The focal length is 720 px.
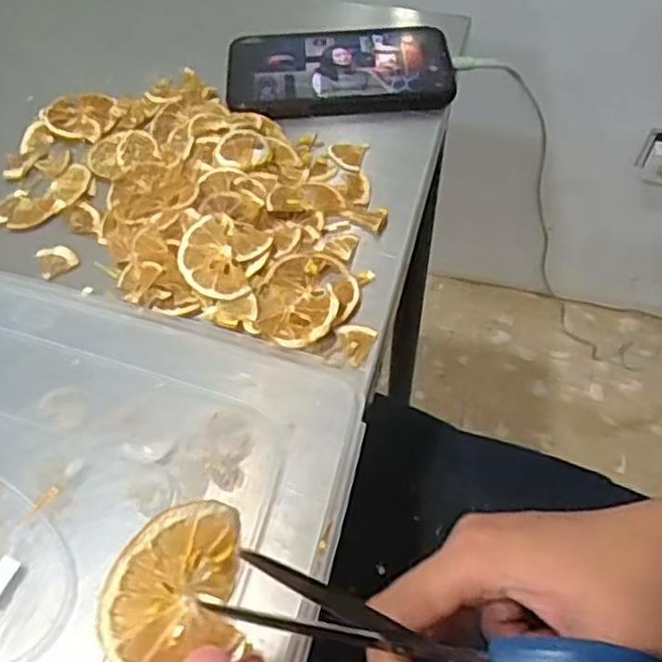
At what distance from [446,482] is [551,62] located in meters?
0.67

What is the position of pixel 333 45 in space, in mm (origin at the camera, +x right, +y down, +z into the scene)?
(2, -199, 485)

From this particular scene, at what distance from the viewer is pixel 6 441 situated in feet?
1.12

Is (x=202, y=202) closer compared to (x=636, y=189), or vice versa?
(x=202, y=202)

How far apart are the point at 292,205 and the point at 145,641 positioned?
25.8 cm

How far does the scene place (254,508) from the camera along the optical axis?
0.33m

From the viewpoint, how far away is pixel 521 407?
1.16 meters

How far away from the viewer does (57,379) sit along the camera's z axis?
35.8 cm

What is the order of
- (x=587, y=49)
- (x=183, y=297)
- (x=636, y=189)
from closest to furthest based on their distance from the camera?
(x=183, y=297), (x=587, y=49), (x=636, y=189)

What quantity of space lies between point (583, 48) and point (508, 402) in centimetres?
54.2

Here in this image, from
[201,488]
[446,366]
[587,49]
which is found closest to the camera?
[201,488]

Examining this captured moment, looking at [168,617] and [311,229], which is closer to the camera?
[168,617]

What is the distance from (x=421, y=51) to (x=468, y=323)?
0.80 metres

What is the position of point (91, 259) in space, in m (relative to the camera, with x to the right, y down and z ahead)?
(-0.136, -0.041, 0.406)

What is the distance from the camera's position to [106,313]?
380mm

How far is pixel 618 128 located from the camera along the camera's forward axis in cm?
97.2

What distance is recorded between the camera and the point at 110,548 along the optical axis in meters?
0.32

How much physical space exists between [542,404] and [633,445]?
0.462 ft

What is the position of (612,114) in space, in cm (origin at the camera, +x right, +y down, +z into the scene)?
(38.2, -29.5, 96.1)

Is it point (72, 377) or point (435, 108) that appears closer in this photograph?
point (72, 377)

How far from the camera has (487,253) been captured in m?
1.18

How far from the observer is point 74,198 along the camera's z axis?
42.6cm

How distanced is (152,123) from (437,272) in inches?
34.26
